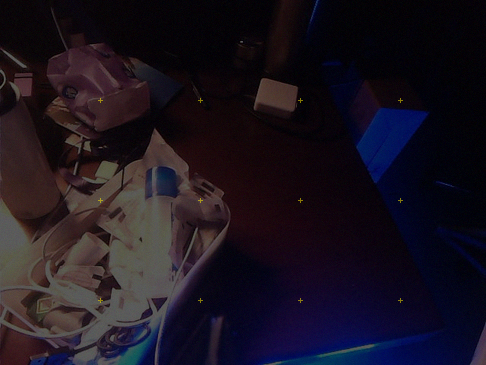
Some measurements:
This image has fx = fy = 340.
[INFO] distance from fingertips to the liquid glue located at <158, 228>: 317 millimetres
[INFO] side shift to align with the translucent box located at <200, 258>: left: 47 millimetres
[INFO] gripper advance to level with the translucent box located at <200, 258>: 225 millimetres
